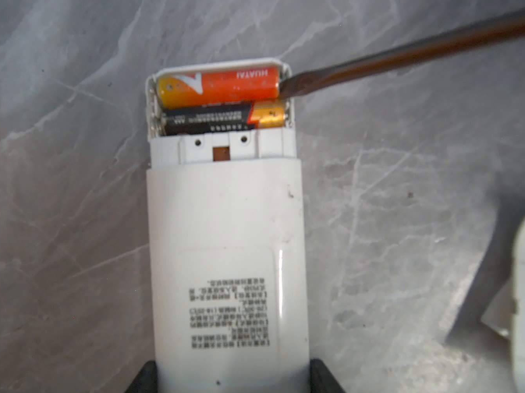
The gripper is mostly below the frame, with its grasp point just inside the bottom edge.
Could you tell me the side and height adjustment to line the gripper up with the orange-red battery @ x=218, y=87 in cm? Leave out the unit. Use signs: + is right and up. (-0.4, 8.7)
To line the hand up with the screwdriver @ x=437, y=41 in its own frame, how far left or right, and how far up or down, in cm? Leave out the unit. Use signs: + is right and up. (7.0, 10.0)
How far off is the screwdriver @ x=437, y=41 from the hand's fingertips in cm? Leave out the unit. 12.9
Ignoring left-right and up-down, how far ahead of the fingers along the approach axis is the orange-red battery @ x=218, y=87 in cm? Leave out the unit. 3.8
